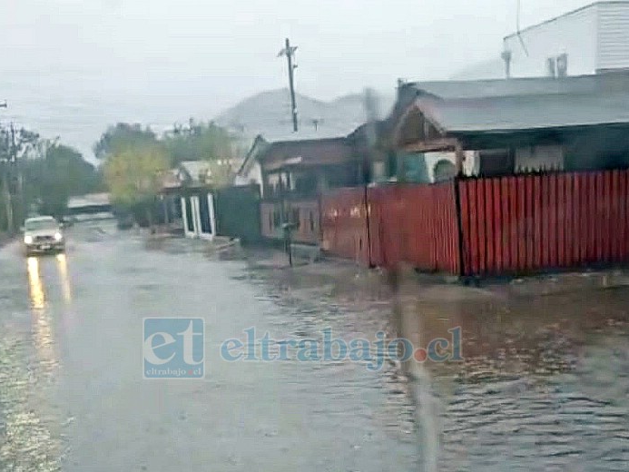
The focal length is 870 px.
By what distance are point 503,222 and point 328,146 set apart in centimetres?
1943

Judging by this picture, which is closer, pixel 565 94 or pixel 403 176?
pixel 565 94

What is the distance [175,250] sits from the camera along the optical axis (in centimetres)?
3300

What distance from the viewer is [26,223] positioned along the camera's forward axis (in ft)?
126

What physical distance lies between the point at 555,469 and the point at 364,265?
14.2 meters

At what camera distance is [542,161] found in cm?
2045

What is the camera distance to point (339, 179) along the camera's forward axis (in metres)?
33.7

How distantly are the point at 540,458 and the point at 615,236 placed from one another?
35.7ft

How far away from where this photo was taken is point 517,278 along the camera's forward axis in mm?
15484

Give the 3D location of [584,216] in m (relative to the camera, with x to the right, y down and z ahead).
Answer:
(4.89, -0.35, 15.85)

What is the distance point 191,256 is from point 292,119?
2174 centimetres

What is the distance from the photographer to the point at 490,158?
70.6 feet

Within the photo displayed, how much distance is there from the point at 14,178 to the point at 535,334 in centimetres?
7031

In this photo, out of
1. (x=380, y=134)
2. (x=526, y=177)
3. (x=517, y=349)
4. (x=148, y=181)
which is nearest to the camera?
(x=517, y=349)

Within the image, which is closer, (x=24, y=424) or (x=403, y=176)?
(x=24, y=424)

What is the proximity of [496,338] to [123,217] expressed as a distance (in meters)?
63.5

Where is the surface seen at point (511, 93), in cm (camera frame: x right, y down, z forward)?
(517, -375, 2294)

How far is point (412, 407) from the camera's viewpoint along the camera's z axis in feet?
24.8

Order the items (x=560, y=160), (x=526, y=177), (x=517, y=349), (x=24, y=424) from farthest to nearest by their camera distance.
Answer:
(x=560, y=160) > (x=526, y=177) > (x=517, y=349) > (x=24, y=424)

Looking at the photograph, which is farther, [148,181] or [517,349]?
[148,181]

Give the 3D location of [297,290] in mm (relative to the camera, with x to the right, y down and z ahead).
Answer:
(-330, 1051, 16719)

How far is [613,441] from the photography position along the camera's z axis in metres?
6.35

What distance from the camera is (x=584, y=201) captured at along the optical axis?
1589 centimetres
